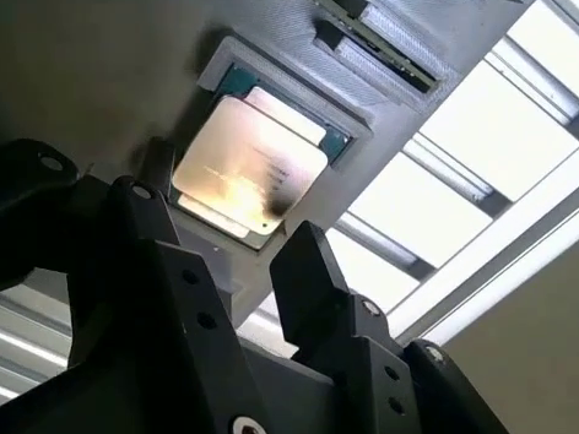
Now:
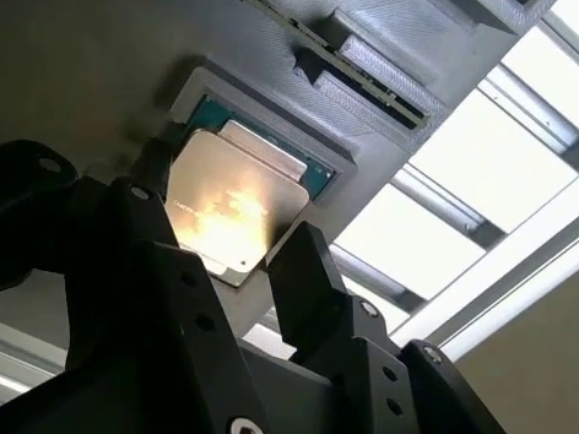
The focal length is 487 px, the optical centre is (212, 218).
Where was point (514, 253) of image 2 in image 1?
[520, 221]
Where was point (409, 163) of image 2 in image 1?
[420, 132]
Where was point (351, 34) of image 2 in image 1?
[369, 4]
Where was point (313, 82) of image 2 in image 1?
[333, 49]
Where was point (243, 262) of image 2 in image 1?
[264, 225]
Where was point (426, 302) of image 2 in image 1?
[435, 270]
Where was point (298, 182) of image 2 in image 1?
[318, 146]
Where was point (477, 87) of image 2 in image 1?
[485, 59]
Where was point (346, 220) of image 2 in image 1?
[358, 189]
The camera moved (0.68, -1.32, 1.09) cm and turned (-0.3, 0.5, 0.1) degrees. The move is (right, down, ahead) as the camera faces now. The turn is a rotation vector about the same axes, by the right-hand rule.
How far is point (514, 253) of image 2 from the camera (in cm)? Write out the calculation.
Same point in image 1: (520, 221)
Lens distortion: small
With the camera's turn undone = (520, 221) rotated by (0.3, -0.5, -0.1) degrees = (514, 218)
Disparity in y = 218 - 253 = -35 px
Pixels from centre = 218 - 218 = 0 px
Depth = (focal length · move down - pixels from centre · move ahead) / disparity = (487 · (-1.32) - 0 · 1.09) / (-35) = (-642.84 - 0) / (-35) = -642.84 / (-35) = 18.4 cm
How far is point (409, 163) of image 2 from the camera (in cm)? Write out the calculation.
Same point in image 1: (420, 132)
Lens distortion: small
With the camera's turn undone = (420, 132) rotated by (0.3, -0.5, -0.1) degrees = (415, 129)
Disparity in y = 129 - 163 = -34 px
Pixels from centre = 129 - 218 = -89 px
Depth = (focal length · move down - pixels from centre · move ahead) / disparity = (487 · (-1.32) - (-89) · 1.09) / (-34) = (-642.84 - (-97.01)) / (-34) = -545.83 / (-34) = 16.1 cm
